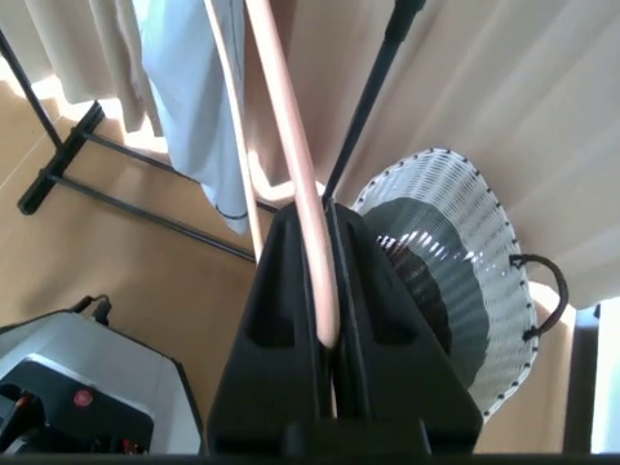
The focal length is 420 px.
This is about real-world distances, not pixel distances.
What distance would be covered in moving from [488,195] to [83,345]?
86.3cm

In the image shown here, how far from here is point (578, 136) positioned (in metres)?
0.866

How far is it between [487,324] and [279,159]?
0.664 metres

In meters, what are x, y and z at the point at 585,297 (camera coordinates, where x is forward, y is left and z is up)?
(1.326, -0.837, -0.198)

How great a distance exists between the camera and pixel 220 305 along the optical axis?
1.131 metres

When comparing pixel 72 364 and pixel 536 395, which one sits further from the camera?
pixel 536 395

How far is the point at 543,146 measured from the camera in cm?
91.0

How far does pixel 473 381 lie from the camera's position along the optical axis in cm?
85.6

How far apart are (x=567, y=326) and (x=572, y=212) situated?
40.2 cm

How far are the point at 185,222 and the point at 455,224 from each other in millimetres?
727

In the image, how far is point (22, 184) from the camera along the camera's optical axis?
46.69 inches

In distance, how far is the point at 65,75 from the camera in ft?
3.895

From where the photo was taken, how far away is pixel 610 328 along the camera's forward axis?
1225 millimetres

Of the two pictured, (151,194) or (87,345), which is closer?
(87,345)

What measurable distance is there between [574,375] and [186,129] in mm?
1210

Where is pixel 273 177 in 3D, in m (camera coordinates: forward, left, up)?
(1.270, 0.111, 0.164)

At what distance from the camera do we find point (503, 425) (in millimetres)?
1134

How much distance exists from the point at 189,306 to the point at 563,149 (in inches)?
37.44

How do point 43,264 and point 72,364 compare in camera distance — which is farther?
point 43,264

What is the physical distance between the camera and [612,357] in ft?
3.888

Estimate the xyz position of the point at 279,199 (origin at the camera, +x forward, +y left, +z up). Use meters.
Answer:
(1.277, 0.092, 0.099)
